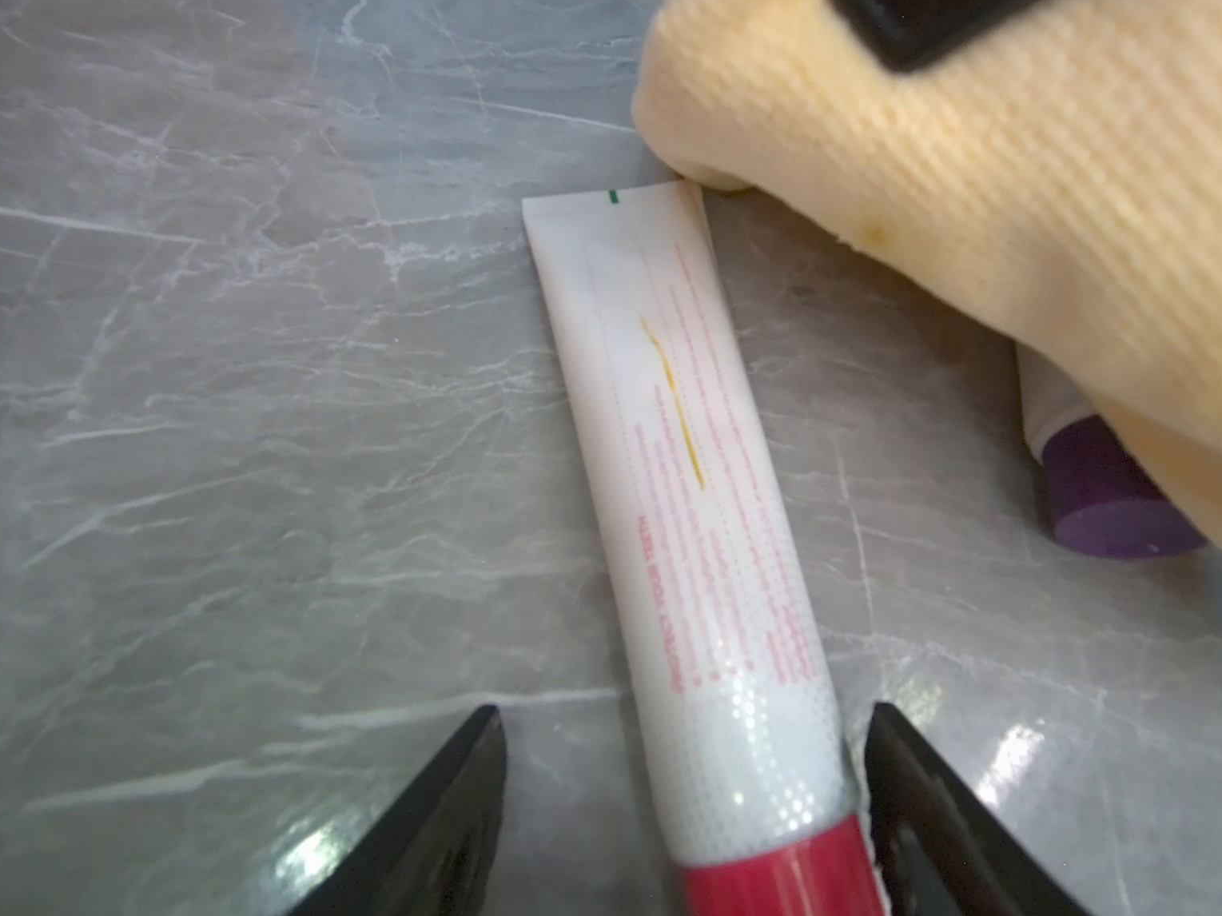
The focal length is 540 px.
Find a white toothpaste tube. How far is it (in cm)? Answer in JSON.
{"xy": [750, 775], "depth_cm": 8.4}
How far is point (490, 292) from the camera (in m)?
0.137
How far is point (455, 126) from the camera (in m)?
0.160
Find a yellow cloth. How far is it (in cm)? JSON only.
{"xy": [1156, 180], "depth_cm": 6.3}
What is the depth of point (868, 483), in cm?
12.6
